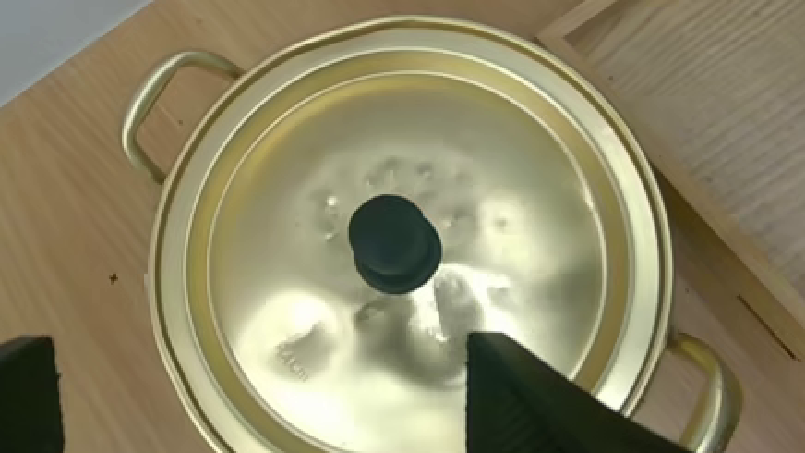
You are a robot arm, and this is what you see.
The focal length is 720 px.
Q: Using only one horizontal arrow key, which one, right or left, walks a crosshair from the lid onto the black knob?
A: left
Q: Which way would a fan aimed from the lid at the black knob push the air, right or left as seen by the camera?
A: left
